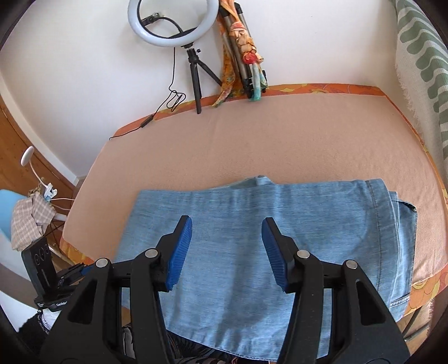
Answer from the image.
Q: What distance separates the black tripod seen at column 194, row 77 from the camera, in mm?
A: 461 millimeters
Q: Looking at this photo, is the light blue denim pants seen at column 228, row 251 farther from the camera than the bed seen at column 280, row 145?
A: no
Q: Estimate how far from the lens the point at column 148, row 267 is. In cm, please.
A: 6.4 centimeters
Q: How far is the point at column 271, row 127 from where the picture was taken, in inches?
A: 15.2 inches
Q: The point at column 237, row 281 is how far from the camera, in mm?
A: 203 millimeters
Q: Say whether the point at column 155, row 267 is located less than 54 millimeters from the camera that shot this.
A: no
